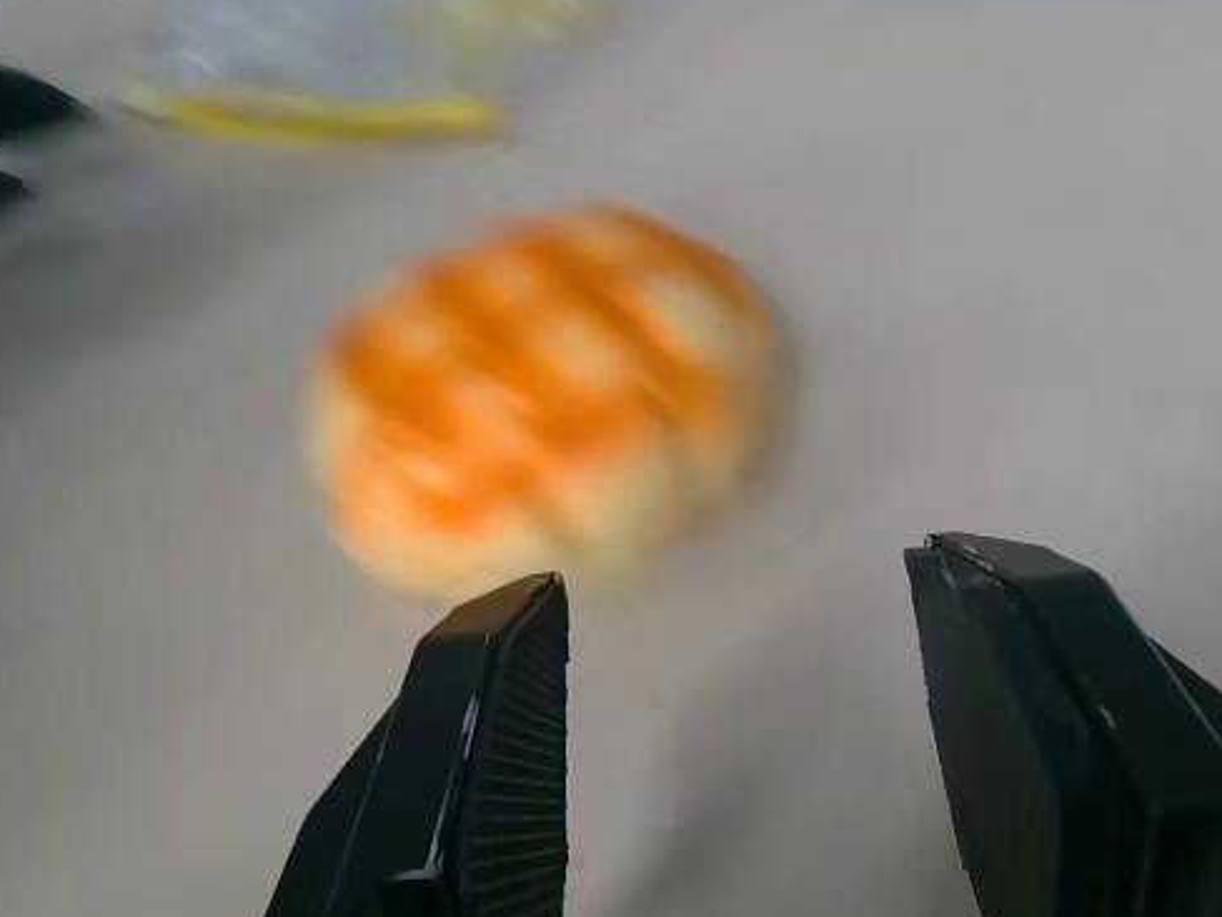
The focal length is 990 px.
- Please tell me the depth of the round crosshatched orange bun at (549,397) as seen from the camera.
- The depth is 17.0 centimetres.
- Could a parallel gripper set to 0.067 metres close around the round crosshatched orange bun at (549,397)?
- no
